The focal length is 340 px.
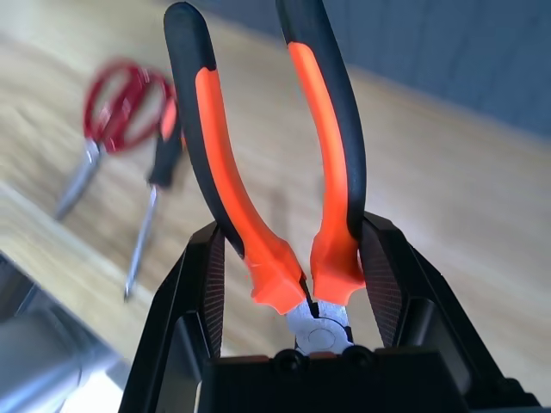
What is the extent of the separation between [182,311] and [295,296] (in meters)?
0.048

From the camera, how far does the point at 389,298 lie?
0.093 m

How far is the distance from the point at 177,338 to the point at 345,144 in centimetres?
7.2

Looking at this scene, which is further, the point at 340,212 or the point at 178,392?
the point at 340,212

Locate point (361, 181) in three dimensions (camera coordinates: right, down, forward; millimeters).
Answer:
(29, -8, 110)

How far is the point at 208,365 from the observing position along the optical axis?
0.213ft

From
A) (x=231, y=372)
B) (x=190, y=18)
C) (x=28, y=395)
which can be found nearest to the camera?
(x=231, y=372)

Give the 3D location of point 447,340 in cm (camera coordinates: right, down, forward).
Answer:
(4.0, 3.0, 7.6)

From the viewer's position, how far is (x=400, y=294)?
3.32 inches

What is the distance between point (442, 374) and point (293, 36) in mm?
92

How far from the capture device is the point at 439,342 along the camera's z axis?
79 millimetres

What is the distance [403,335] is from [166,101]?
0.282m

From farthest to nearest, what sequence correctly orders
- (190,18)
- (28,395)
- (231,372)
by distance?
(28,395)
(190,18)
(231,372)

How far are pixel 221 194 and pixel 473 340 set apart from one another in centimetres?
7.8

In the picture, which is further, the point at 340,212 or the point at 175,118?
the point at 175,118

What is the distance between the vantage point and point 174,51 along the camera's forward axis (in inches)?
3.91

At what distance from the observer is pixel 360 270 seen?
0.393 ft

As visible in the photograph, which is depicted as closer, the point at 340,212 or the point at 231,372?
the point at 231,372

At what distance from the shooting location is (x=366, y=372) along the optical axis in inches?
2.43

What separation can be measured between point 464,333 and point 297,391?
0.135 feet

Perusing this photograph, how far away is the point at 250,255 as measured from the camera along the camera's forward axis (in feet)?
0.380

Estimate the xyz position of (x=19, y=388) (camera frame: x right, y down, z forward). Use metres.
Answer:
(-0.202, 0.147, 0.270)

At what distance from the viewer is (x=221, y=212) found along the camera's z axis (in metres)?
0.113
